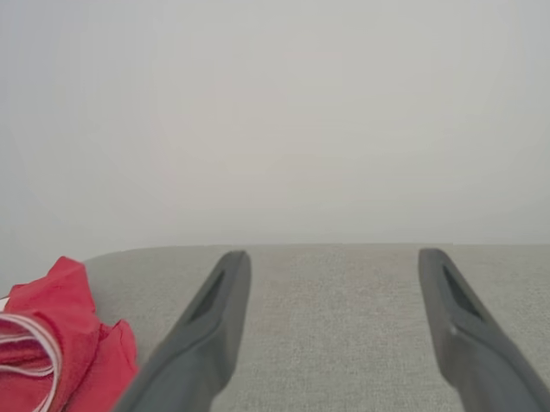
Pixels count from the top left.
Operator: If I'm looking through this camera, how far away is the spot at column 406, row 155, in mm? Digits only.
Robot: 595
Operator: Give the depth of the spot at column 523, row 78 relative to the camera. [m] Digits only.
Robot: 0.536
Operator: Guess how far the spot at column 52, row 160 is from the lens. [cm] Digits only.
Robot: 63.1
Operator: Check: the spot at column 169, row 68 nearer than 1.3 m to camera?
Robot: Yes.
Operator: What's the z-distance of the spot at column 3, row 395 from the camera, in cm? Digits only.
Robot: 25.4
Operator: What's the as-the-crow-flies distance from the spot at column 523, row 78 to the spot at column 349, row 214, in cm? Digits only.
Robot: 31.4
